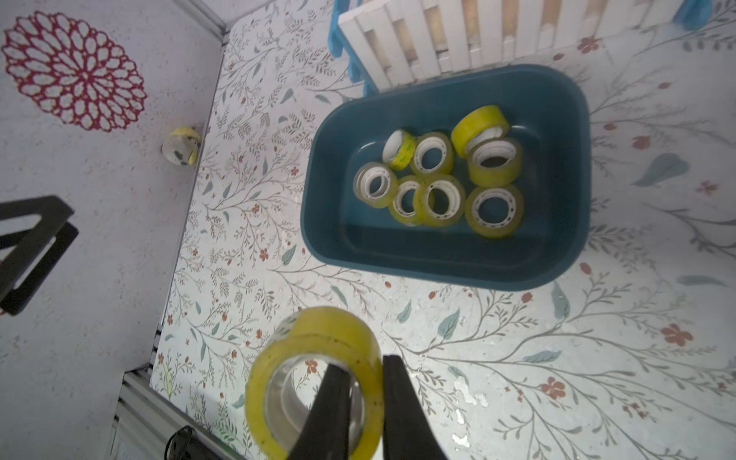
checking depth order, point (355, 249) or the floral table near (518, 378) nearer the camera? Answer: The floral table near (518, 378).
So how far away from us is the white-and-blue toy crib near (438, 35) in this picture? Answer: 26.3 cm.
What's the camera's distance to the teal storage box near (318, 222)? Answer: 29.8 cm.
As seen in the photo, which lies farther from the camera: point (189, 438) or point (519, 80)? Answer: Point (189, 438).
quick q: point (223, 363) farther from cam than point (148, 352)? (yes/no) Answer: No.
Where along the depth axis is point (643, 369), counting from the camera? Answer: 18.9 cm.
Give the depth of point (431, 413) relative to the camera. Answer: 24.7 cm.
